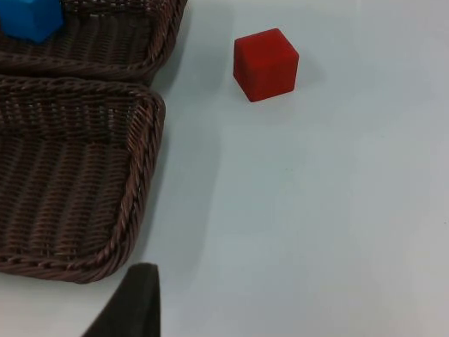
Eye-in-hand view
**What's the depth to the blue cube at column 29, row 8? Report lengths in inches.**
22.1 in

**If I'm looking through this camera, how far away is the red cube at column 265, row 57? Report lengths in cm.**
51.4 cm

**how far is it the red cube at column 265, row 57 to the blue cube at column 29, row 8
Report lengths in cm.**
25.6 cm

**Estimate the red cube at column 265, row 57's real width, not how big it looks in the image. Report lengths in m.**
0.073 m

